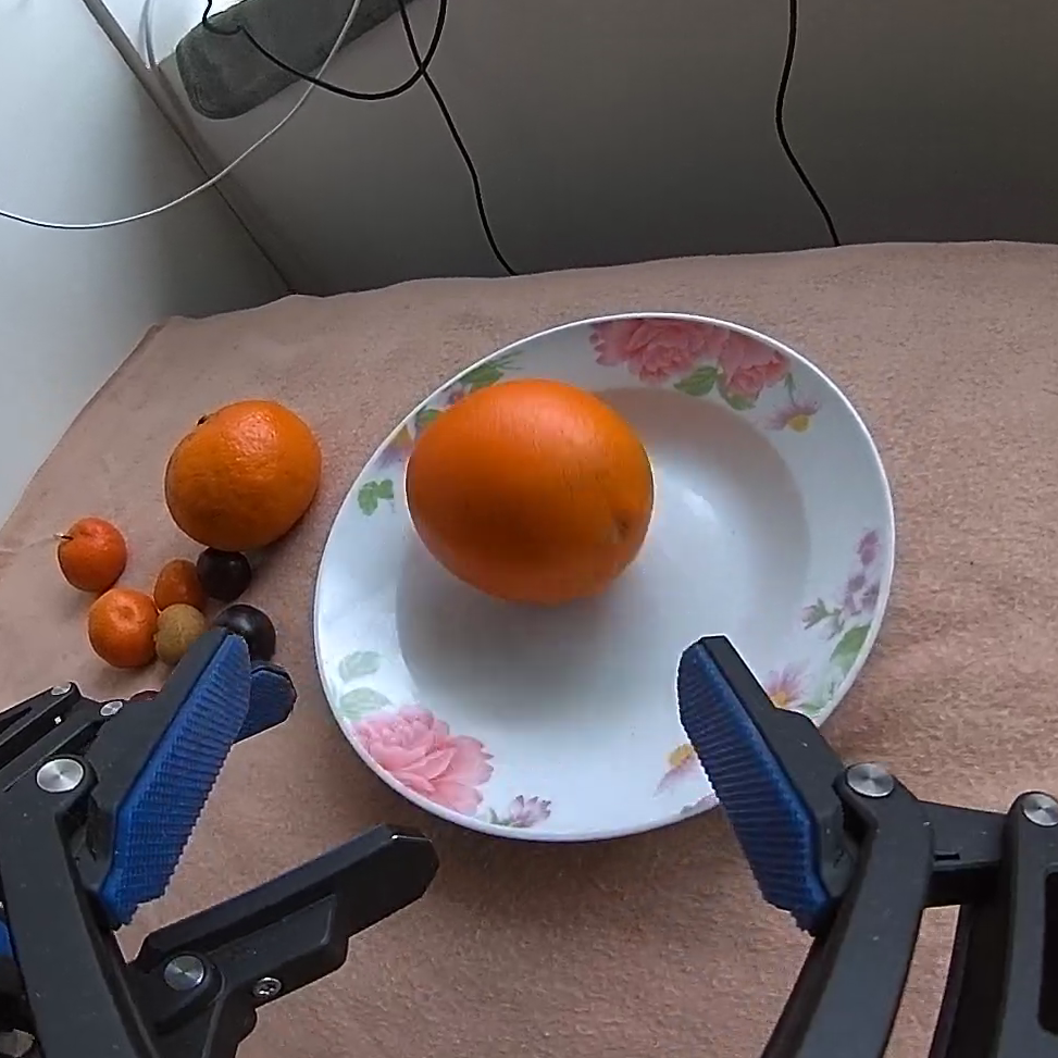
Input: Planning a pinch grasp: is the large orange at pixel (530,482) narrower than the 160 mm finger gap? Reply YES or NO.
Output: YES.
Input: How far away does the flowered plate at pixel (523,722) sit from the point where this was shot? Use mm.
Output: 179 mm.
